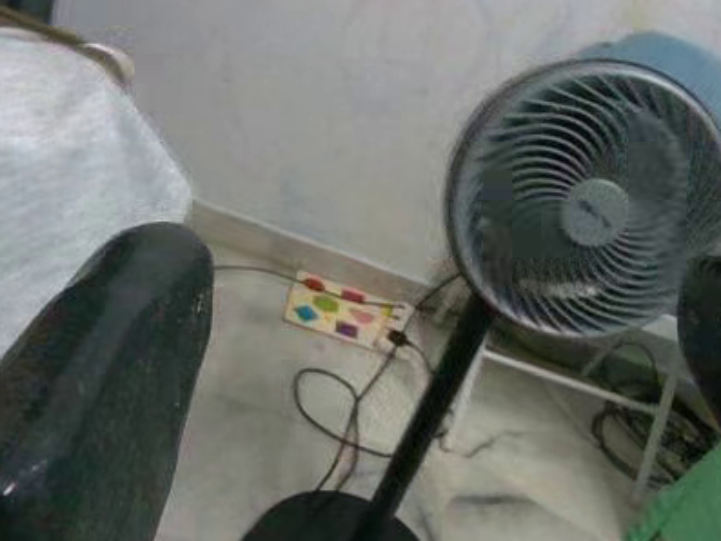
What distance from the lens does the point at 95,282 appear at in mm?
79

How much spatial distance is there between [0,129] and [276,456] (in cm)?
92.3

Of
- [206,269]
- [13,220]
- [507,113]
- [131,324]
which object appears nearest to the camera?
[131,324]

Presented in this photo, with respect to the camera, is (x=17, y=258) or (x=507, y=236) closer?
(x=17, y=258)

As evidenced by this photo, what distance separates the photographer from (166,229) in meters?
0.096

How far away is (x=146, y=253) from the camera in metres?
0.088

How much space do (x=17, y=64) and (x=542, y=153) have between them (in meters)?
0.434

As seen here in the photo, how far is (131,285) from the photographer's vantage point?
7.9cm

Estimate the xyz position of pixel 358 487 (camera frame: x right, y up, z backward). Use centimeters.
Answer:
(-0.1, -33.4, -116.6)

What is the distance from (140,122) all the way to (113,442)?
0.365 m

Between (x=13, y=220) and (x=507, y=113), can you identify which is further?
(x=507, y=113)

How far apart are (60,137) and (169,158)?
0.103 meters

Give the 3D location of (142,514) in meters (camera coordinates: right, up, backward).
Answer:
(-0.023, -0.026, -0.081)

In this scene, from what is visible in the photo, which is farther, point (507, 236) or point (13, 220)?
point (507, 236)

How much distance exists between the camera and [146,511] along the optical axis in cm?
8.2

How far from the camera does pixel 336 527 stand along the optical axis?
3.493 feet

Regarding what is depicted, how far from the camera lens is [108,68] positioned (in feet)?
1.409

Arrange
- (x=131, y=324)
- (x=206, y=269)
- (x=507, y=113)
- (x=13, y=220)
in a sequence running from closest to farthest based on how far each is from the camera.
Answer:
(x=131, y=324) < (x=206, y=269) < (x=13, y=220) < (x=507, y=113)

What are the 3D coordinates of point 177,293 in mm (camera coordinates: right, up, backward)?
(-21, -2, -85)

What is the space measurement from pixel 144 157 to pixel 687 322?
341 mm

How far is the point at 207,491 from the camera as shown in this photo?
3.459 ft

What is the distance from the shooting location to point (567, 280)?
26.53 inches

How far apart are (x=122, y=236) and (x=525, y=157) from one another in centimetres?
57.7
